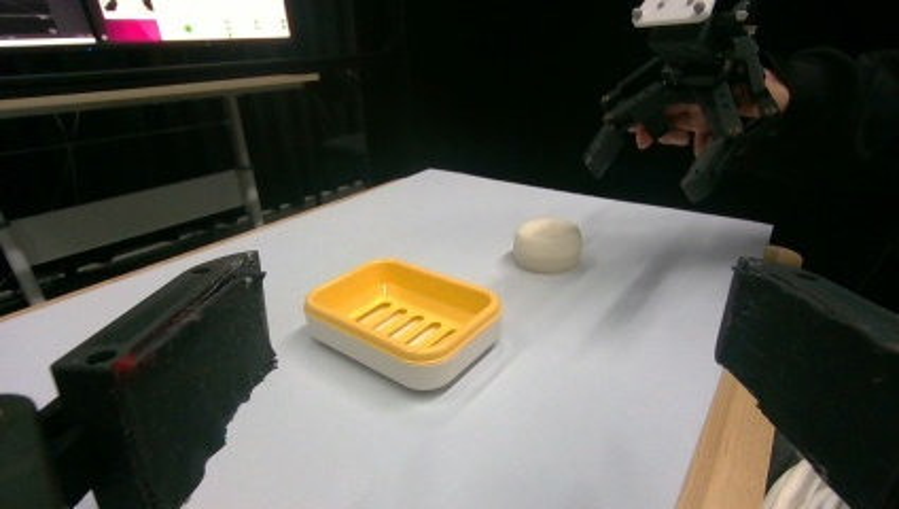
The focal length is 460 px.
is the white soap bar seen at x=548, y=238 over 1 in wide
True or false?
True.

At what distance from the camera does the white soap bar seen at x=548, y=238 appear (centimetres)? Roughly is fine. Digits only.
43

